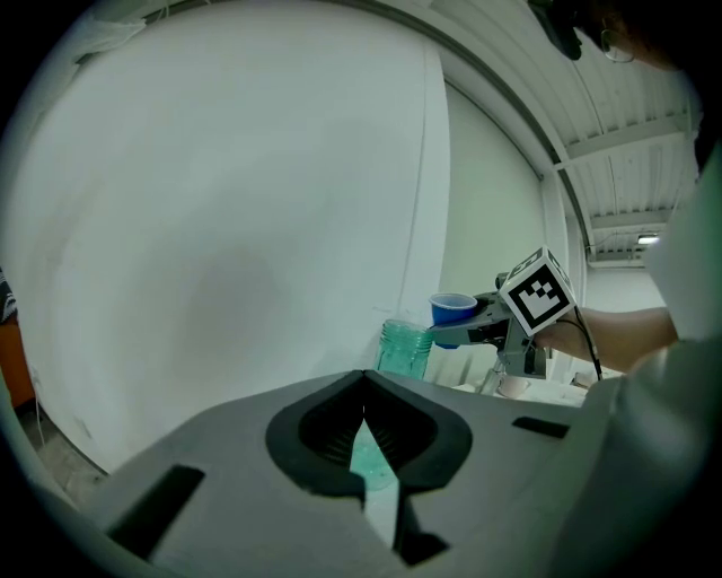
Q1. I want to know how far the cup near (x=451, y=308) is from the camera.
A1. Looking through the camera, the cup near (x=451, y=308) is about 22.0cm away.

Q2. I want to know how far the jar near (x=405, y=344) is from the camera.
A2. The jar near (x=405, y=344) appears at a camera distance of 17.7cm.

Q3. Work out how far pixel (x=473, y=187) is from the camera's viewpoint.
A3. The range from the camera to pixel (x=473, y=187) is 61.5cm.

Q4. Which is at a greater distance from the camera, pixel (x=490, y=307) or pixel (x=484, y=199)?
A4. Of pixel (x=490, y=307) and pixel (x=484, y=199), the more distant from the viewpoint is pixel (x=484, y=199).

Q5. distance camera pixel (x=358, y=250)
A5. Pixel (x=358, y=250) appears at a camera distance of 29.3cm.

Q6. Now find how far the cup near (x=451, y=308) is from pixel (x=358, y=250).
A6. Straight-line distance, pixel (x=358, y=250) to the cup near (x=451, y=308): 17.9cm.

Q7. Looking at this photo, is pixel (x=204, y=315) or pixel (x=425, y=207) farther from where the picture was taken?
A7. Comparing pixel (x=204, y=315) with pixel (x=425, y=207), the object at greater depth is pixel (x=425, y=207).

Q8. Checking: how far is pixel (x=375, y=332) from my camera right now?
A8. Pixel (x=375, y=332) has a depth from the camera of 30.9cm.

